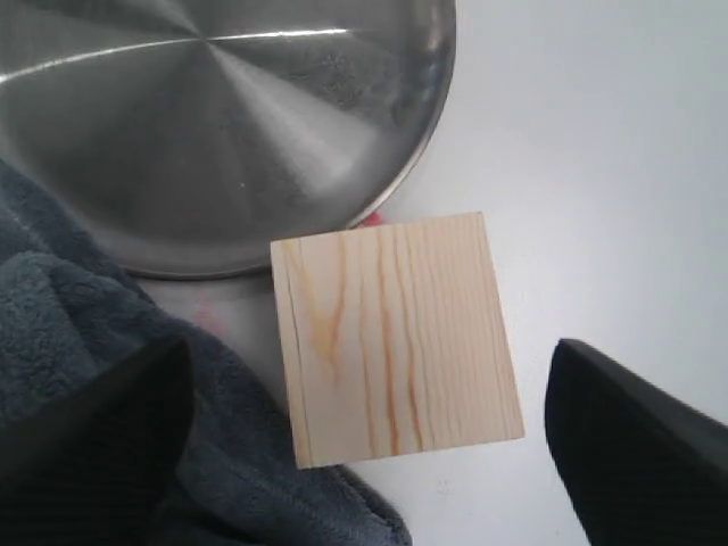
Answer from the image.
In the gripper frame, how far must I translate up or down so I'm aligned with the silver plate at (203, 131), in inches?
up 1.2 inches
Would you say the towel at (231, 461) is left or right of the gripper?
left
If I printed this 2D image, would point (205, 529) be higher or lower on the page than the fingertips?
lower
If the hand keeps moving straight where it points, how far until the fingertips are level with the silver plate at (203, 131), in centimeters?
roughly 19.1 centimeters
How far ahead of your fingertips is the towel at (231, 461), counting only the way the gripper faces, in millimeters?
roughly 94 millimeters
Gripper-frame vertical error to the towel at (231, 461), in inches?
down 3.7 inches
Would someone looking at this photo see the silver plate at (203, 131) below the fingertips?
no
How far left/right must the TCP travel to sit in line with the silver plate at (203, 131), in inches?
left 3.2 inches
